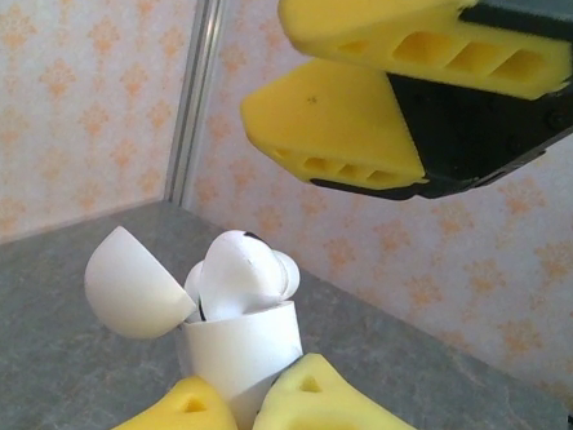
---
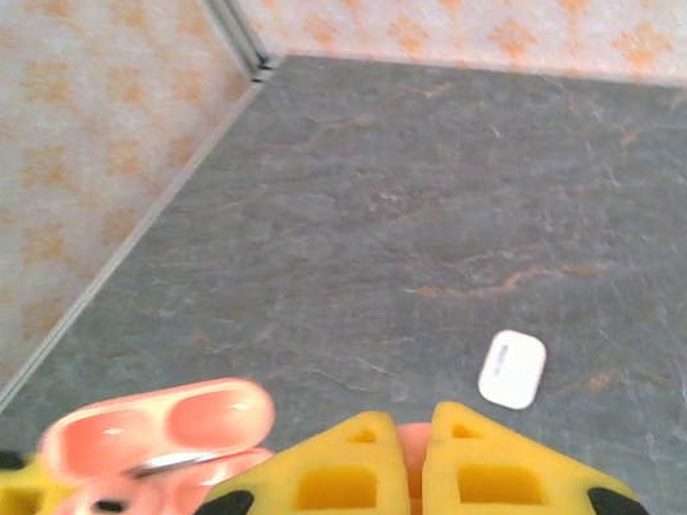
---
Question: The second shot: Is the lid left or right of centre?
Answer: left

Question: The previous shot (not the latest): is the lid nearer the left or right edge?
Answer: left

